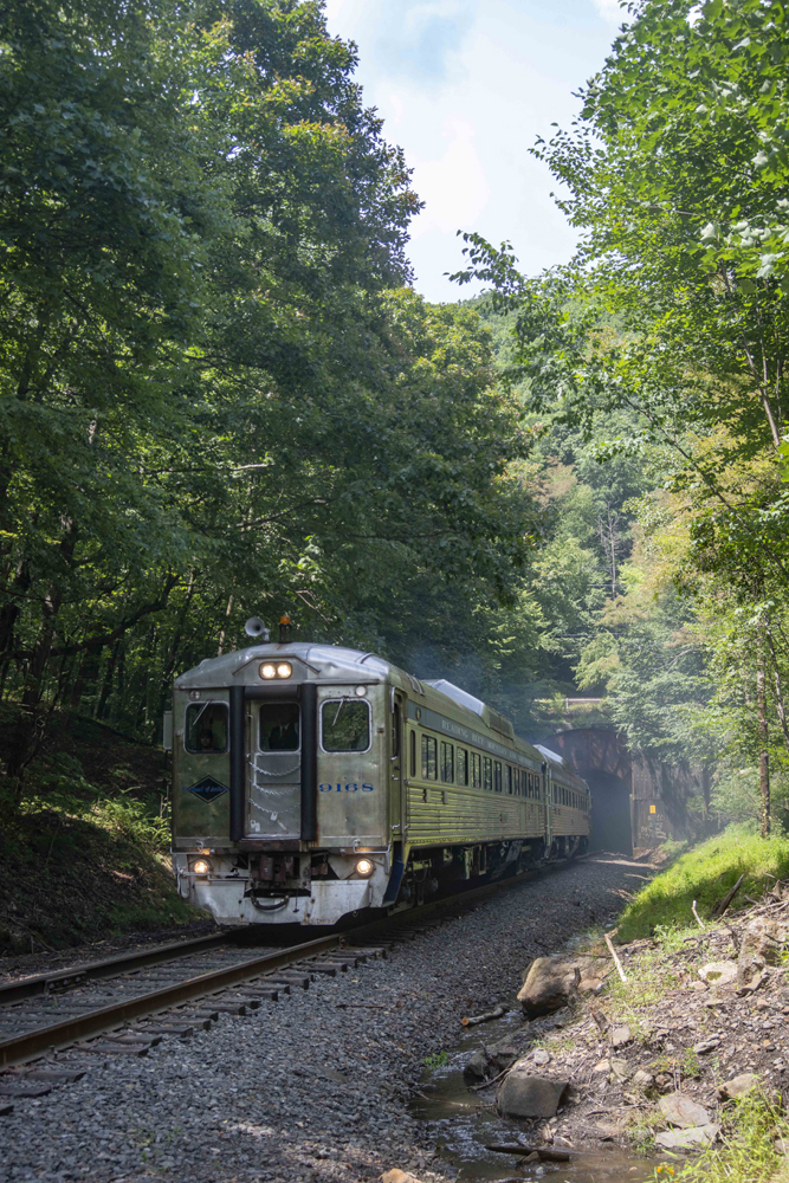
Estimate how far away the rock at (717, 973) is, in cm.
764.1
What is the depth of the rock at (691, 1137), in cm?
530.9
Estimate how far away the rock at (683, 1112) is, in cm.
558.2
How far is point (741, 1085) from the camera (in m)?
5.465
